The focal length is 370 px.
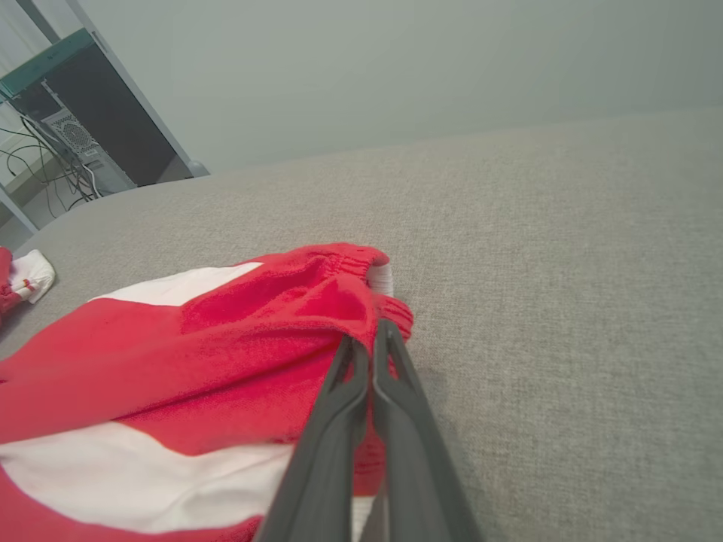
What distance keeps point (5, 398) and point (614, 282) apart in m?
0.27

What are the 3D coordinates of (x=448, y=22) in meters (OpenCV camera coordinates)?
(0.107, -0.305, 0.449)

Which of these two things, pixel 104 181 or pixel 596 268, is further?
pixel 104 181

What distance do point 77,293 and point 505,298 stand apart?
1.096ft

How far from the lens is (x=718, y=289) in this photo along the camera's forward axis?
0.15 meters

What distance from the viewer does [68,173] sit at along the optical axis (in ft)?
3.25

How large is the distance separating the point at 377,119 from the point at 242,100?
228 mm

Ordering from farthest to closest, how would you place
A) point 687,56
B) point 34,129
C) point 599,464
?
1. point 34,129
2. point 687,56
3. point 599,464

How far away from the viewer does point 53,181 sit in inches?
46.66

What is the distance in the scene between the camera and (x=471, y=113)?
1.717ft

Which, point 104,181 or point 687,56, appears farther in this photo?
point 104,181

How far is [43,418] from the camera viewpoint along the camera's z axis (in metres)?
0.15

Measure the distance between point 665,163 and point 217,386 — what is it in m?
0.26

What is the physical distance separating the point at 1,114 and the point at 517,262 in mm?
1275

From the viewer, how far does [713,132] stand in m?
0.22

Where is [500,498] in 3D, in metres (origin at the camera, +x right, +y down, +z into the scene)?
(0.046, 0.076, 0.122)

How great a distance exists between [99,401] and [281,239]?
0.483ft

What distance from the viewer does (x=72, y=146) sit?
954mm

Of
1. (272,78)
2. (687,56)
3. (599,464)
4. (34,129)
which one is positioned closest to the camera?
(599,464)

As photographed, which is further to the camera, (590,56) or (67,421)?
(590,56)

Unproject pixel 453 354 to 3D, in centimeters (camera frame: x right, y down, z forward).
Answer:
(4.0, 3.6, 16.2)

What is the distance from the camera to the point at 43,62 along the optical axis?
85.9 centimetres

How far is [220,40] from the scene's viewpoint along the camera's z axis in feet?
1.77
